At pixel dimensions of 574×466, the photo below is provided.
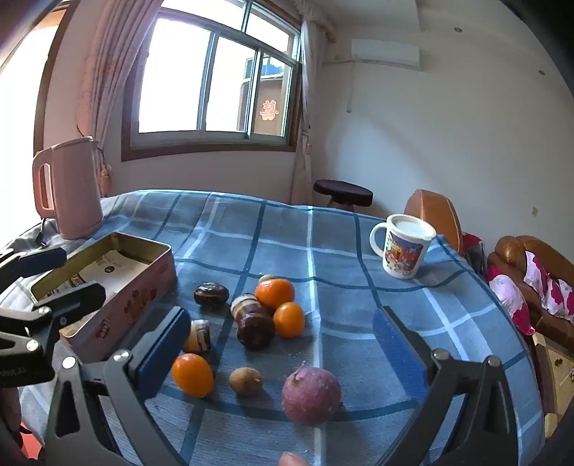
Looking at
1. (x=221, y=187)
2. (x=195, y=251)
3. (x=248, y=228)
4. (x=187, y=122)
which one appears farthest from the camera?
(x=221, y=187)

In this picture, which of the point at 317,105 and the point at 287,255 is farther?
the point at 317,105

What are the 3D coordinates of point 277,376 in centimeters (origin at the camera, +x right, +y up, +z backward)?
(-0.3, -12.6, -18.4)

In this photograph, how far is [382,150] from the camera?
82.36 inches

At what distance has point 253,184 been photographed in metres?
2.00

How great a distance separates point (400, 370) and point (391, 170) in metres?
2.53

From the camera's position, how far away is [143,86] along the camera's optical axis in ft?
2.86

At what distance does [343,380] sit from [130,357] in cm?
19.4

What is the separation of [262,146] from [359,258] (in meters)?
1.79

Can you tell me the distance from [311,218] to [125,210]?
1.494ft

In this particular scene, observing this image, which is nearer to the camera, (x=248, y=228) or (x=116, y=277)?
(x=116, y=277)

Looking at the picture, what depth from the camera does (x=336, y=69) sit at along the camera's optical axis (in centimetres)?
196.2

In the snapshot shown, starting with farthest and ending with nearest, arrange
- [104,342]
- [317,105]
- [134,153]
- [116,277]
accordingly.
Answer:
[317,105] > [134,153] > [116,277] > [104,342]

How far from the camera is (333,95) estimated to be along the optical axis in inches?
84.17

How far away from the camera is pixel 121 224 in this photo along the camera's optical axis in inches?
16.15

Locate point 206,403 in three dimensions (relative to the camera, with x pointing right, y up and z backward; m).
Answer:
(-0.064, -0.138, -0.147)

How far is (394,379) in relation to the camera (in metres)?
0.18

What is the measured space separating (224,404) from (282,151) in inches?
92.18

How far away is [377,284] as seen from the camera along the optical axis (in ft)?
1.13

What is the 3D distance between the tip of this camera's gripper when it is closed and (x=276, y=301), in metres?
0.12

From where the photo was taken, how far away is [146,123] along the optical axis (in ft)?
3.38

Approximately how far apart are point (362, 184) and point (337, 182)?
349mm

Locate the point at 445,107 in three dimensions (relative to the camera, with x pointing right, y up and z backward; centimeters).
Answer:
(174.6, 146.3, -147.1)

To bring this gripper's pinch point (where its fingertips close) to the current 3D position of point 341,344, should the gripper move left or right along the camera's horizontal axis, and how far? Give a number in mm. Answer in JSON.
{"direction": "right", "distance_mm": 69}

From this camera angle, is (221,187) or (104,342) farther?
(221,187)

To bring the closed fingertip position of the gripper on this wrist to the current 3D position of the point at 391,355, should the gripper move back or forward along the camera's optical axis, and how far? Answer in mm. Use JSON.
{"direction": "back", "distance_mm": 45}

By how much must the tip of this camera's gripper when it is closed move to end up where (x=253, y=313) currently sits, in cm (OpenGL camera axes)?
(-2.8, -3.3, -8.7)
